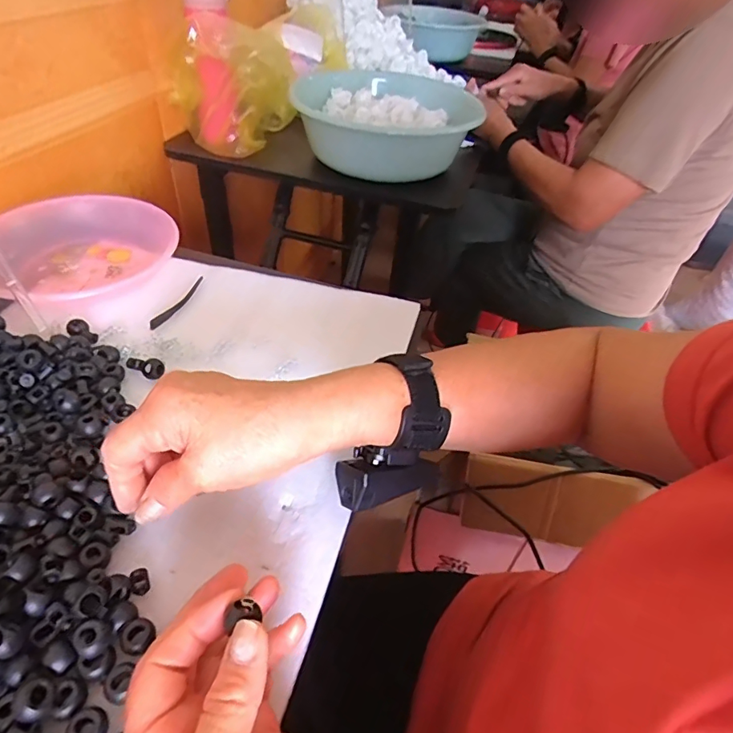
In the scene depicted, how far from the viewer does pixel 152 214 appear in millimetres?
551

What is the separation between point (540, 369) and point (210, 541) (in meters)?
0.244

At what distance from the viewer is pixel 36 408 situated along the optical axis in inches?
14.40

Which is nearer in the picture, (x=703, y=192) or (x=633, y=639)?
(x=633, y=639)

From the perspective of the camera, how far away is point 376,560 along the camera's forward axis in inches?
31.60

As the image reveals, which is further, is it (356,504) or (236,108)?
(236,108)

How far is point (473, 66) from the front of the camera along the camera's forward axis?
1.486 meters

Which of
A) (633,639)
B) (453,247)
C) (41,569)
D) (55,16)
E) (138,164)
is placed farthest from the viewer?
(453,247)

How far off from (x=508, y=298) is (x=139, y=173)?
747 millimetres

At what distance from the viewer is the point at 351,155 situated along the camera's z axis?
0.734 metres

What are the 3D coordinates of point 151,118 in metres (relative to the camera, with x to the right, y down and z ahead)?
(-0.343, -0.396, 0.778)

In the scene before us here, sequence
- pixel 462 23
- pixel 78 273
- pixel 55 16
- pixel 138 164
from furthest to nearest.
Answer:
1. pixel 462 23
2. pixel 138 164
3. pixel 55 16
4. pixel 78 273

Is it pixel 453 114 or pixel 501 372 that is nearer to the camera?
pixel 501 372

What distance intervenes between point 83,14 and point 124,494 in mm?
636

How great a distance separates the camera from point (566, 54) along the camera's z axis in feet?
5.162

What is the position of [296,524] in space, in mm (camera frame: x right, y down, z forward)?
(-47, 106, 327)

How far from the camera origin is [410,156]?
2.338 ft

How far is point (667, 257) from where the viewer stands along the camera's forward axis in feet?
2.810

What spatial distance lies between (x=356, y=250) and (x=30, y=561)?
2.350 ft

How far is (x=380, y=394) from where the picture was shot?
11.19 inches

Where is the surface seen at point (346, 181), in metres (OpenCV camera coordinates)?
(-0.030, -0.279, 0.736)

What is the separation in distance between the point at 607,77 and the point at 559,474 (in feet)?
4.998

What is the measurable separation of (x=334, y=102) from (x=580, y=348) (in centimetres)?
64.2
